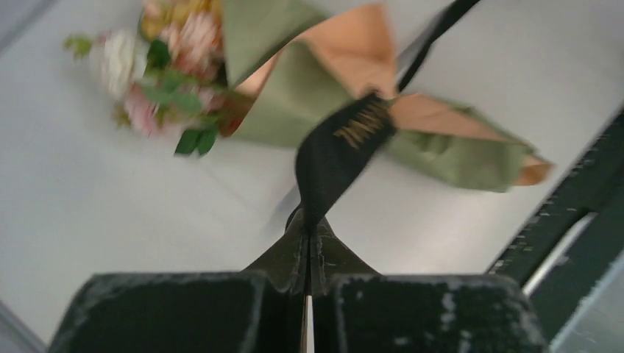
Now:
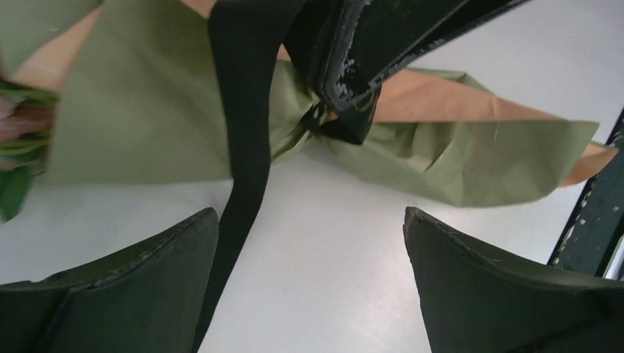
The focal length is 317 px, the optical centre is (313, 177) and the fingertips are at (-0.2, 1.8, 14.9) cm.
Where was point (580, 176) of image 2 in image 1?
[534, 180]
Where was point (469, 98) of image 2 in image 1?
[462, 124]
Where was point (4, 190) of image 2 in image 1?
[202, 139]
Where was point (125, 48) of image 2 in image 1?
[285, 75]
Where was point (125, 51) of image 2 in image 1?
[285, 77]
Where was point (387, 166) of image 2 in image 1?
[411, 155]
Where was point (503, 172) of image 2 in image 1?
[479, 169]
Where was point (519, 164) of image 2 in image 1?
[488, 165]
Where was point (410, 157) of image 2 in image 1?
[425, 151]
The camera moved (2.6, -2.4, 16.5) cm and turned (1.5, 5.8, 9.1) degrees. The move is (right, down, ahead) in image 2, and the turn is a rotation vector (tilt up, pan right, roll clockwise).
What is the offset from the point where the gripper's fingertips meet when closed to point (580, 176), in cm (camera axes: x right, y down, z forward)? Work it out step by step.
In image 1: (534, 180)
Lens distortion: small
With the camera's turn undone = (534, 180) rotated by (-1.5, -5.8, -9.1) degrees = (488, 157)
Disparity in x = 488 - 580 = -92 px
Pixels from centre = 488 - 313 = 175 px
Depth = (focal length * move right - pixels from centre * move ahead) / disparity = (317 * 2.6 - 175 * 16.5) / (-92) = (824.2 - 2887.5) / (-92) = -2063.3 / (-92) = 22.4 cm
Right of the camera: about 19.1 cm
Down from the camera: about -0.1 cm
From the fingertips = (right, down, depth) - fingertips = (19.1, -0.1, 22.4) - (-0.2, 1.8, 14.9) = (19.3, -1.9, 7.5) cm
If I closed now, would that point be between the fingertips? no
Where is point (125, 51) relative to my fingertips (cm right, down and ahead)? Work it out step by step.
In image 1: (285, 77)
Lens distortion: small
With the camera's turn undone = (285, 77) rotated by (-1.5, -5.8, -9.1) degrees = (238, 93)
Disparity in x = 238 - 125 = 113 px
Pixels from centre = 238 - 313 = -75 px
Depth = (focal length * move right - pixels from centre * move ahead) / disparity = (317 * 2.6 - (-75) * 16.5) / 113 = (824.2 - (-1237.5)) / 113 = 2061.7 / 113 = 18.2 cm
Right of the camera = (x - centre x) * depth / focal length = (125 - 313) * 18.2 / 317 = -10.8 cm
Down from the camera = (y - centre y) * depth / focal length = (51 - 177) * 18.2 / 317 = -7.2 cm
From the fingertips = (right, down, depth) - fingertips = (-10.8, -7.2, 18.2) - (-0.2, 1.8, 14.9) = (-10.6, -9.0, 3.3) cm
If I closed now, would that point be between the fingertips? no
